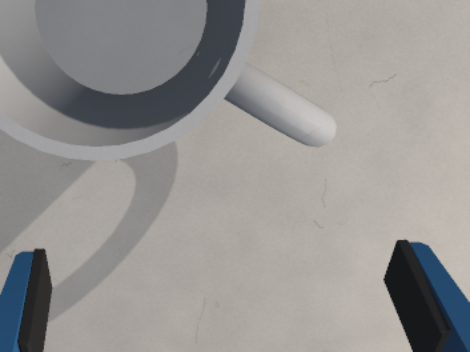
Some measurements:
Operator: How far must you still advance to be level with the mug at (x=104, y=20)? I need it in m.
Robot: Around 0.134 meters forward.
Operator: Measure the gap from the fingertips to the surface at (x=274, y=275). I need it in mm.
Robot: I estimate 153 millimeters.
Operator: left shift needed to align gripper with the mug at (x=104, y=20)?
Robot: yep
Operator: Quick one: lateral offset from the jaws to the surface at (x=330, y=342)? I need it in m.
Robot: From here, 0.064 meters right.
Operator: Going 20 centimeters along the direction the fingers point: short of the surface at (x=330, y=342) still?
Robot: nope
